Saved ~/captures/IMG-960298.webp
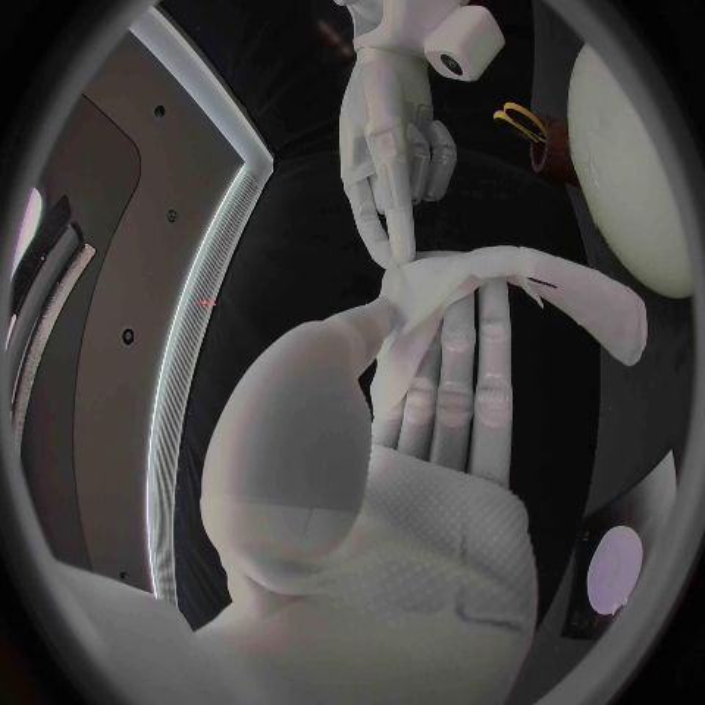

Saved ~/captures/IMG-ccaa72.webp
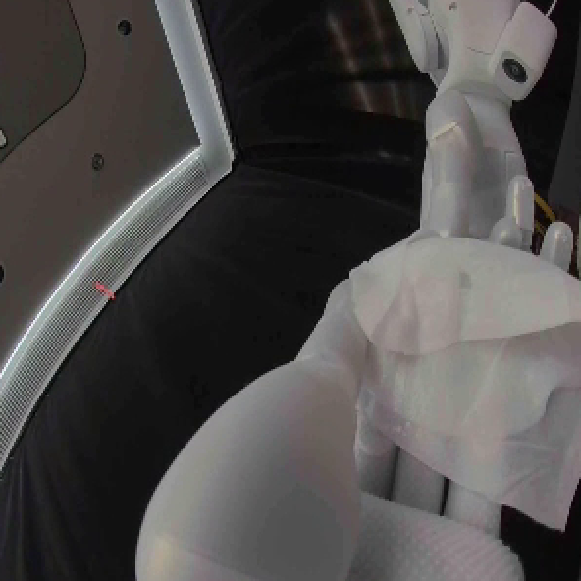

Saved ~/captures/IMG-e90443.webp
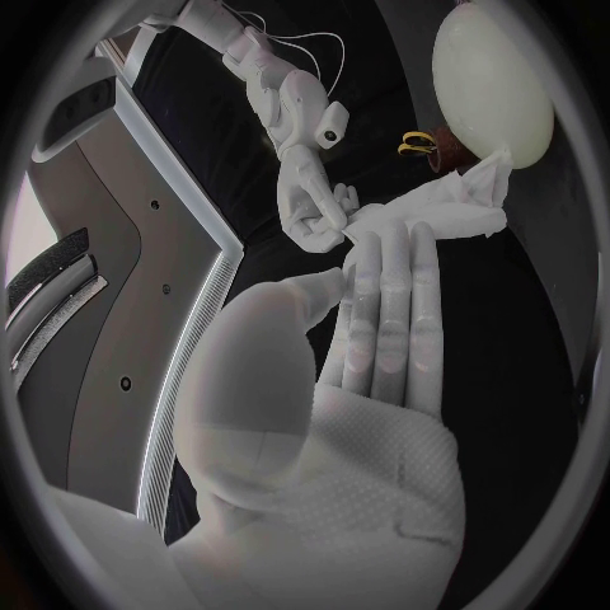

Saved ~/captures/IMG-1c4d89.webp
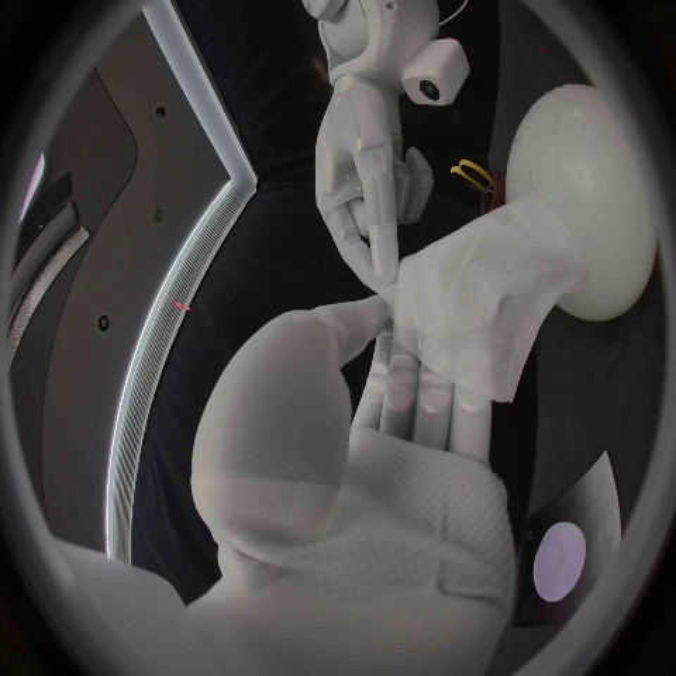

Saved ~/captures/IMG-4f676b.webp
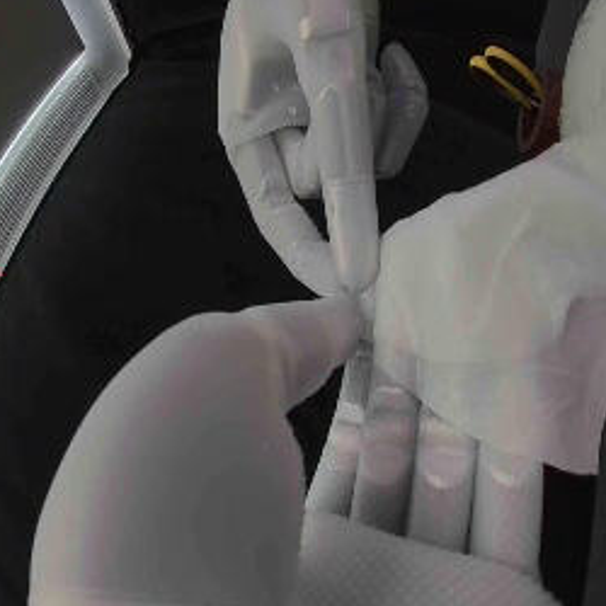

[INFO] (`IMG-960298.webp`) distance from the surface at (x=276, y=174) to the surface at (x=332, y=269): 935 millimetres
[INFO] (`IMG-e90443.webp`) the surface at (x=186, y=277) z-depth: 1117 millimetres
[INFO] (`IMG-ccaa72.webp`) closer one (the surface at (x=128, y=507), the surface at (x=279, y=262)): the surface at (x=128, y=507)
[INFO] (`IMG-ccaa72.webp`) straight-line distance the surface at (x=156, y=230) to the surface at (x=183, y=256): 257 millimetres
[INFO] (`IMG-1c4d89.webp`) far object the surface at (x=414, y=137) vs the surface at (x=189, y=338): the surface at (x=189, y=338)
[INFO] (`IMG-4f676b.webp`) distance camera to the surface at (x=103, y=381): 724 millimetres
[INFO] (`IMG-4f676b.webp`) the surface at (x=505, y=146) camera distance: 816 millimetres
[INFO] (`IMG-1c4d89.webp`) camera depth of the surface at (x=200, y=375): 872 millimetres
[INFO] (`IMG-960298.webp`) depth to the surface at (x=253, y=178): 1067 millimetres
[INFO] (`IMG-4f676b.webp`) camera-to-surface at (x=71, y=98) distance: 1060 millimetres
